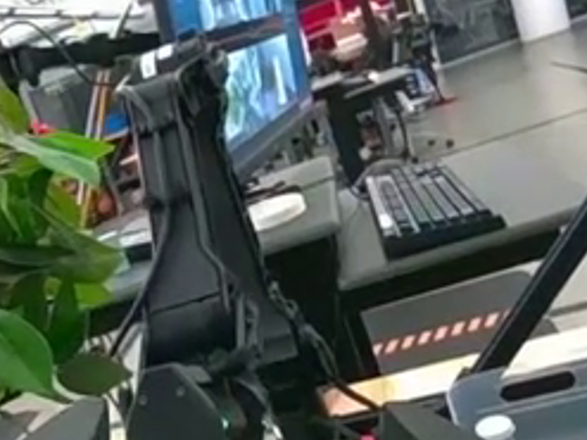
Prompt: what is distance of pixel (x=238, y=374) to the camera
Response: 48 centimetres

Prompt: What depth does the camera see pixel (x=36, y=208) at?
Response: 31 centimetres

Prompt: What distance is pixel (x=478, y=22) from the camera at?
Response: 517 centimetres

